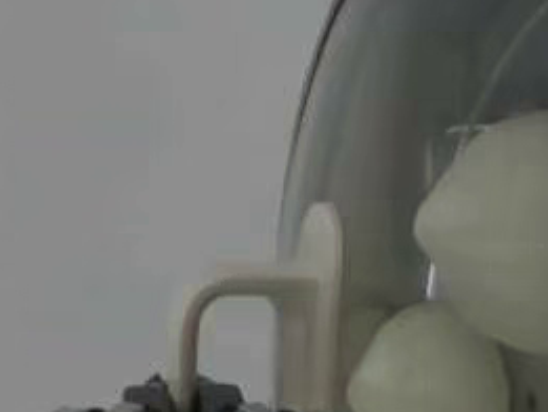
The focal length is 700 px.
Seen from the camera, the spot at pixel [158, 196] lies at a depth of 49 centimeters.
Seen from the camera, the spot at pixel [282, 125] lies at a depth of 51 centimeters.
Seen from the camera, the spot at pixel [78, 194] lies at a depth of 48 centimeters.
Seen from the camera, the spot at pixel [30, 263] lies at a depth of 47 centimeters.
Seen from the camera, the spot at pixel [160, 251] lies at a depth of 49 centimeters.
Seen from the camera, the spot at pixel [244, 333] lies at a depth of 51 centimeters.
